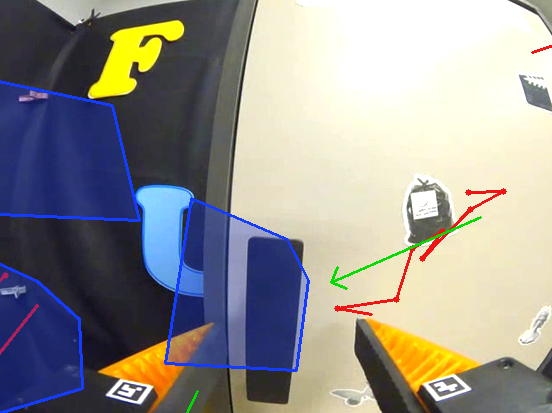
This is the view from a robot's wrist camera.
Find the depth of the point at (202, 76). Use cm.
about 64.3 cm
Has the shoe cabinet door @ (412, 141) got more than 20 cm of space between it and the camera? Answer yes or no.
no
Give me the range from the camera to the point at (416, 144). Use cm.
about 16.0 cm
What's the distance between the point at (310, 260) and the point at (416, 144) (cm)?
about 10.7 cm
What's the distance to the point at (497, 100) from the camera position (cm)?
about 15.3 cm
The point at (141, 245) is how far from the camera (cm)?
about 65.6 cm
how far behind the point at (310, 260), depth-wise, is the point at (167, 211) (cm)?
about 48.7 cm
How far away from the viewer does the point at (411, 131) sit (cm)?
about 16.0 cm
